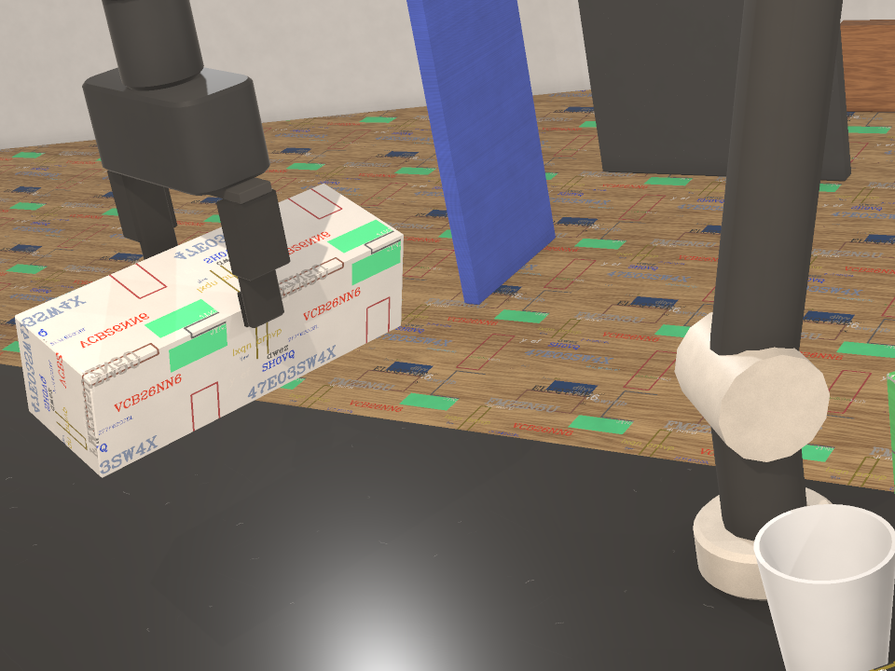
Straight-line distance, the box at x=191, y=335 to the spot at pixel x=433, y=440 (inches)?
18
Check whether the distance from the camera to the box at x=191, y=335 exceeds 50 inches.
No.
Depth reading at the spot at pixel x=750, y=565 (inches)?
40
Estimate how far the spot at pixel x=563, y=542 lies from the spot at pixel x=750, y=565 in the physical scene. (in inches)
6
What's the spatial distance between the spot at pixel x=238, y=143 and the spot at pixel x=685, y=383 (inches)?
14
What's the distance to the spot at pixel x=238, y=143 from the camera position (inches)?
32
